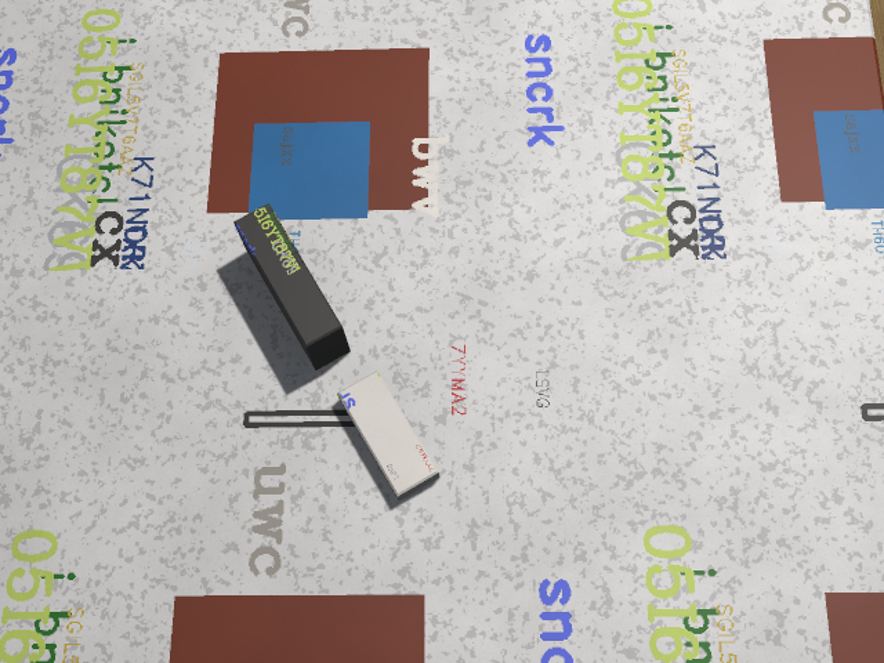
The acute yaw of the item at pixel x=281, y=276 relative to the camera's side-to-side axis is 60°.
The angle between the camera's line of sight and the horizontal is 68°.
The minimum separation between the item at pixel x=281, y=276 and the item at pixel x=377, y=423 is 1.6 centimeters.
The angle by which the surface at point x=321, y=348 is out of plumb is 0°.
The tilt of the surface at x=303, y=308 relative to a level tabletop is 0°.
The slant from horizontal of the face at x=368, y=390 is 0°.
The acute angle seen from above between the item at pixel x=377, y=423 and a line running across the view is 60°.
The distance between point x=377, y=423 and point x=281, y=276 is 7.1 centimeters.
